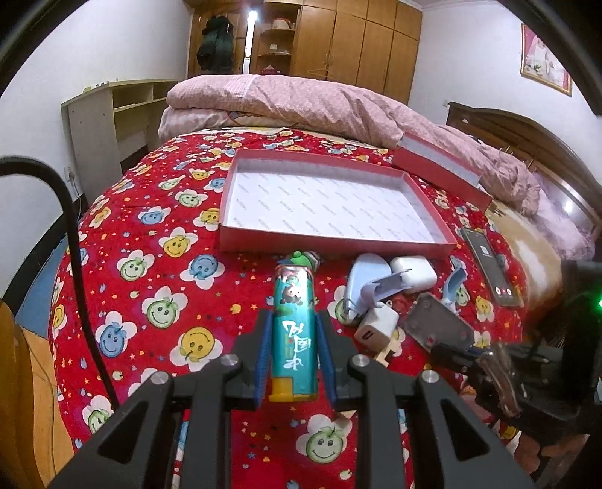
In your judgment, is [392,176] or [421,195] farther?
[392,176]

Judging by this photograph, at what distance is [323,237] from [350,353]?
0.427ft

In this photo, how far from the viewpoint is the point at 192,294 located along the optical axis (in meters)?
0.182

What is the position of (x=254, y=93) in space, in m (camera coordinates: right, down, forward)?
(-0.127, -0.570, 0.650)

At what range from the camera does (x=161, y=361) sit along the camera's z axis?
0.139m

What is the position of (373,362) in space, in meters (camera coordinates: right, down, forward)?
(0.031, 0.039, 0.076)

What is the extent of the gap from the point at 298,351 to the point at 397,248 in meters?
0.169

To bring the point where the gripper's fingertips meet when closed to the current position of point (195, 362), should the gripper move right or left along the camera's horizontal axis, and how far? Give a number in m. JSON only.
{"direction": "left", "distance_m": 0.070}

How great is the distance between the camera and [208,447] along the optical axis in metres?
0.040

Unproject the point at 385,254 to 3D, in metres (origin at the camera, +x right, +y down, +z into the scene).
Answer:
(0.100, -0.003, 0.229)

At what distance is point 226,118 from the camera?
674mm

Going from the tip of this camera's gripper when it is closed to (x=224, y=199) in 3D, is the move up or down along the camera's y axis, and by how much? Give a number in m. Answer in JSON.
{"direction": "up", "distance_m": 0.095}

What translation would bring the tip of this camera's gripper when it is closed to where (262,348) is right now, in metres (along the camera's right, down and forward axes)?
(-0.012, 0.003, -0.041)

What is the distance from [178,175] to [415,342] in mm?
367

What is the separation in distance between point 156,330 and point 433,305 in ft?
0.750

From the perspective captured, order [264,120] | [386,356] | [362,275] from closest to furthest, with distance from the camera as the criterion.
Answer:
[386,356], [362,275], [264,120]

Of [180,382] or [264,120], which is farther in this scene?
[264,120]

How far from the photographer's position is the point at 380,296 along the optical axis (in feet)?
0.602

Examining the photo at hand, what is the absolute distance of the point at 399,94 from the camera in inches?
89.84

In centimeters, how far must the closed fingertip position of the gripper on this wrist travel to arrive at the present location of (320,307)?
6.8

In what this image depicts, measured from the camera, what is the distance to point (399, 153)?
460 mm

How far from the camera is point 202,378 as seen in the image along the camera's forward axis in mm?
68

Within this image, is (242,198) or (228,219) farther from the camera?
(242,198)

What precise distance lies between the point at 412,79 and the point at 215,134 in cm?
319.7

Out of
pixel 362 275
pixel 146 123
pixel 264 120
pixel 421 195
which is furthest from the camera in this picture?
pixel 146 123

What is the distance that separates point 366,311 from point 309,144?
47.3 centimetres

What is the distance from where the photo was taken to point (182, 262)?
201 mm
